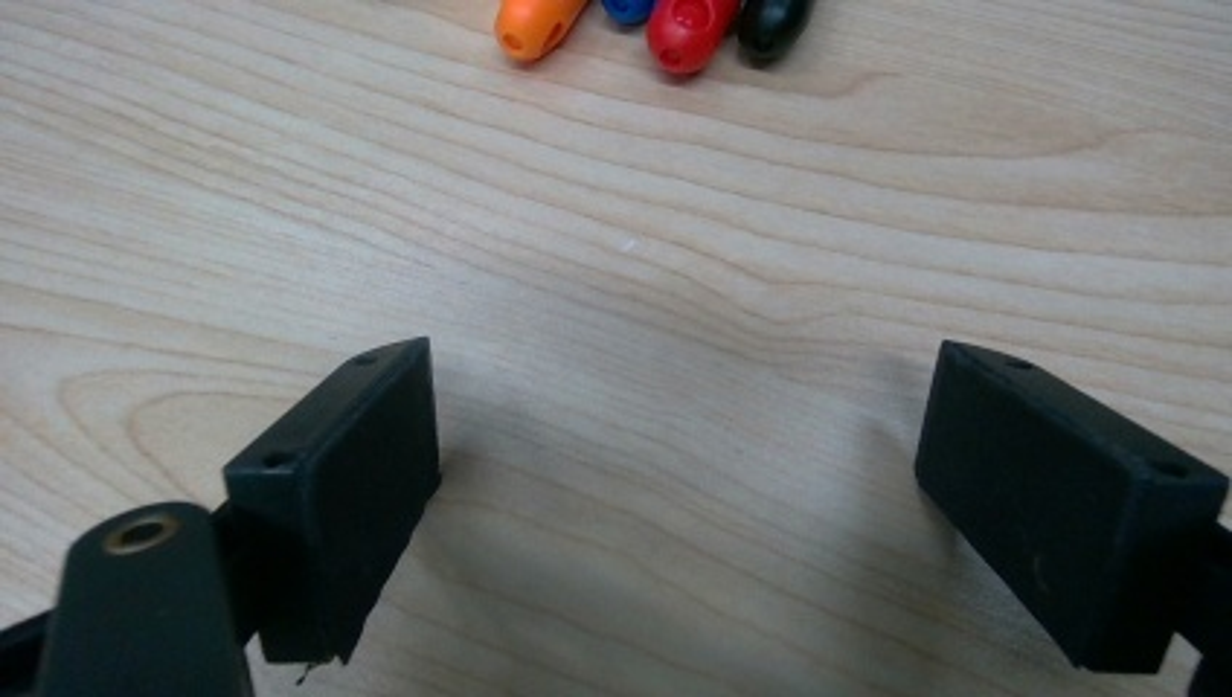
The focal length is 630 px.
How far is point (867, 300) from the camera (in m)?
0.117
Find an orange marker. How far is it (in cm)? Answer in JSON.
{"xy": [527, 39], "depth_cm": 13.8}
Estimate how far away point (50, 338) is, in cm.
11.5
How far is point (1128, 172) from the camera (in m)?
0.132
